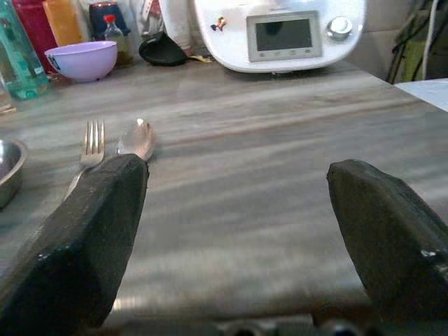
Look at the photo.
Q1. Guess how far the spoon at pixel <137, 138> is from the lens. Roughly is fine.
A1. 29 cm.

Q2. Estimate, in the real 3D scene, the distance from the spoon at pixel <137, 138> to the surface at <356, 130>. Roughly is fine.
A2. 23 cm.

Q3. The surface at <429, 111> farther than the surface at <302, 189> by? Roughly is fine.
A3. 10 cm.

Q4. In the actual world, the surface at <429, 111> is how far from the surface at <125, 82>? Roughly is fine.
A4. 50 cm.

